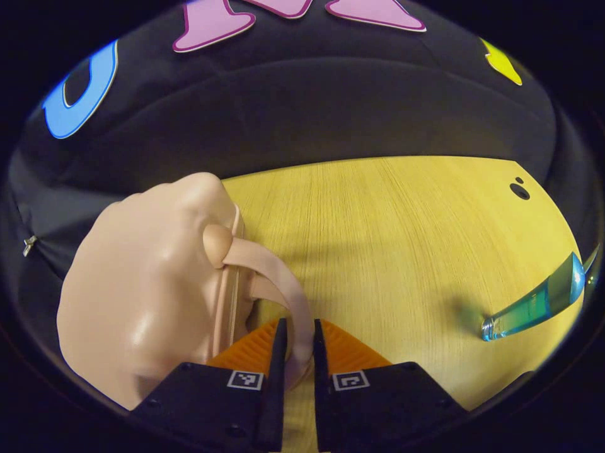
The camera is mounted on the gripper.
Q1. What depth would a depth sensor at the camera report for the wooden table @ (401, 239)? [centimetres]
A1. approximately 25.0 centimeters

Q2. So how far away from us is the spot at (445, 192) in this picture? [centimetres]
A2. approximately 28.3 centimeters

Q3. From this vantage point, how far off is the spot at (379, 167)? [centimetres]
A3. approximately 35.2 centimeters

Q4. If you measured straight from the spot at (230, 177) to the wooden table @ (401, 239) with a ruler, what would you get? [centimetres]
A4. approximately 37.1 centimeters

